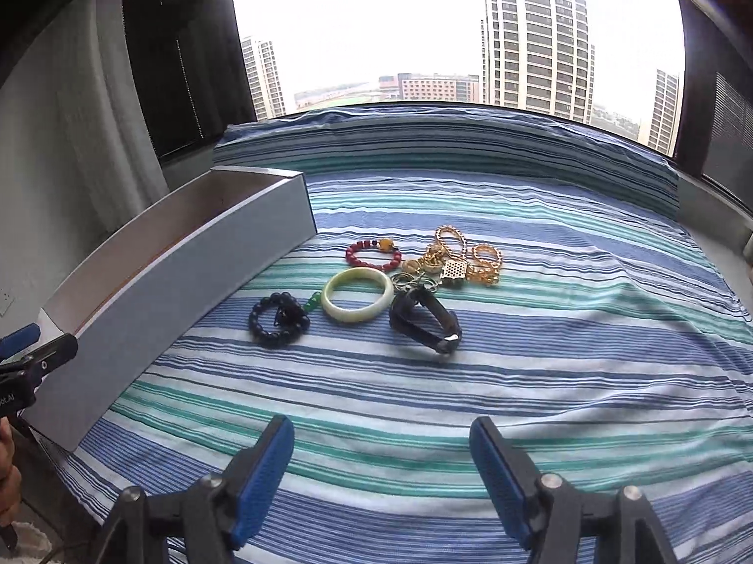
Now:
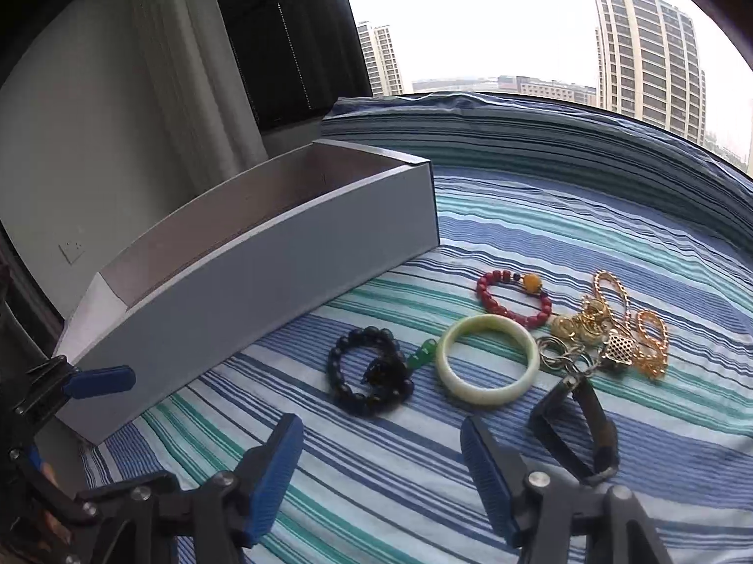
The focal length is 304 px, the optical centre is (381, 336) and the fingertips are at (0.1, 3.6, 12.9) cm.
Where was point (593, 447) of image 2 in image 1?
[444, 331]
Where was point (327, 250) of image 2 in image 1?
[235, 248]
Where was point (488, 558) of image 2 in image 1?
[389, 412]
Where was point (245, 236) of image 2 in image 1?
[166, 254]
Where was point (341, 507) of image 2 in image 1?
[277, 406]
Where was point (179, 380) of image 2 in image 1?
[138, 371]
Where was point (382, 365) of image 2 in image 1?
[284, 309]
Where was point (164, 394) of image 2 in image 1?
[127, 385]
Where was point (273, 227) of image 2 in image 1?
[187, 243]
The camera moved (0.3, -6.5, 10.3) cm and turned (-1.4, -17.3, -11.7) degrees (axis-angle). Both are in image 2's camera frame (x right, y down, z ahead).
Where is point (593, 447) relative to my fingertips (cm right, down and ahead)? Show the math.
Same point in image 1: (444, 331)
Lens distortion: too large to triangulate
Depth ≈ 15.7 cm
Right of the camera ≈ 14.2 cm
Down from the camera ≈ 7.4 cm
Offset = (right, down, depth) − fingertips = (14.2, 7.4, 15.7) − (0.1, 3.6, 12.9) = (14.1, 3.8, 2.8) cm
Between the fingers? no
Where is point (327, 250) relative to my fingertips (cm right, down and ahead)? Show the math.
Same point in image 1: (235, 248)
Lens distortion: too large to triangulate
Depth ≈ 26.5 cm
Right of the camera ≈ -4.9 cm
Down from the camera ≈ -7.8 cm
Offset = (right, down, depth) − fingertips = (-4.9, -7.8, 26.5) − (0.1, 3.6, 12.9) = (-5.0, -11.4, 13.6) cm
Between the fingers? no
